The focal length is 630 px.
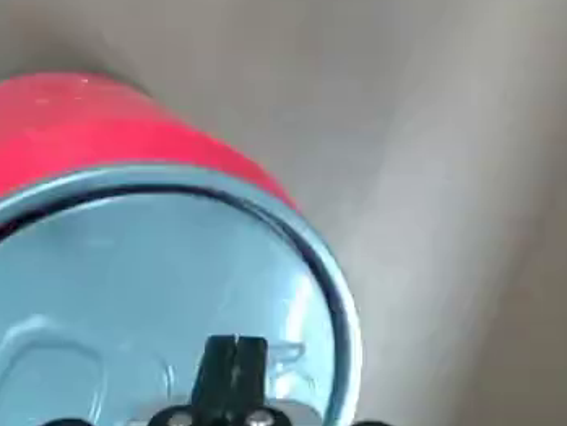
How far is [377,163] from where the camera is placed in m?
0.471

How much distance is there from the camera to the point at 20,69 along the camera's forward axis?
35.1 centimetres

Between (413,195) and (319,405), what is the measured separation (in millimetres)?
285

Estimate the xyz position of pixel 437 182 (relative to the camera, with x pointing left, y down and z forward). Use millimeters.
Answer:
(-122, -24, 500)

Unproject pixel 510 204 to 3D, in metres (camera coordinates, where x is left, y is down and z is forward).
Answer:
(-0.194, -0.008, 0.541)

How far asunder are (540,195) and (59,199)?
1.540 feet

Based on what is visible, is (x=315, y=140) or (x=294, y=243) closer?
(x=294, y=243)

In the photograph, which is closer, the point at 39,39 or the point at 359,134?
the point at 39,39

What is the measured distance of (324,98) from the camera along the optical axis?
43.8cm

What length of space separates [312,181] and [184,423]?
34.7 cm

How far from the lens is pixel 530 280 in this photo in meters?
0.575

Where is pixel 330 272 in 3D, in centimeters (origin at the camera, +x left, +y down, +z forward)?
(-1.6, 2.0, 22.3)

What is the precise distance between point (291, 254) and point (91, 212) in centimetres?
6.8

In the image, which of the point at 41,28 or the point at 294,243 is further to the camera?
the point at 41,28

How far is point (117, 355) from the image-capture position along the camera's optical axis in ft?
0.664

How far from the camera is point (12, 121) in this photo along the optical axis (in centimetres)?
23.7

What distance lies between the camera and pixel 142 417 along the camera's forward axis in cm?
11.9

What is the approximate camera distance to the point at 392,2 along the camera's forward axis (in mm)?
439

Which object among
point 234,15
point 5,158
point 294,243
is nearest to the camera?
point 5,158

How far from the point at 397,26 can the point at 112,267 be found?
0.323m

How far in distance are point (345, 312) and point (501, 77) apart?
0.340m

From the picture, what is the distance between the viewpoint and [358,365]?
240 mm

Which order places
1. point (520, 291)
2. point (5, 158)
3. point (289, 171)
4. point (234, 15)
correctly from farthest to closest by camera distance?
1. point (520, 291)
2. point (289, 171)
3. point (234, 15)
4. point (5, 158)
